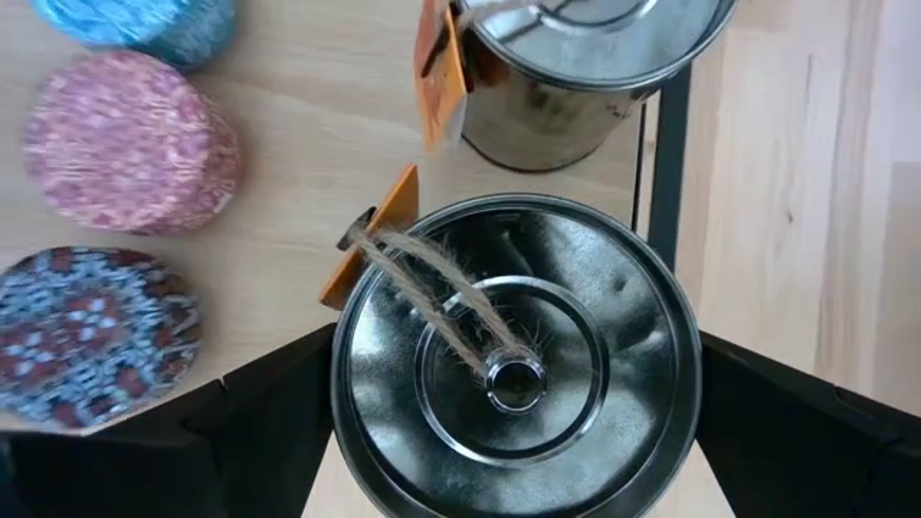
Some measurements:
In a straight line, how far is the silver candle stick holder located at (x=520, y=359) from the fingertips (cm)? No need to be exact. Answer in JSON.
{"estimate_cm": 2}
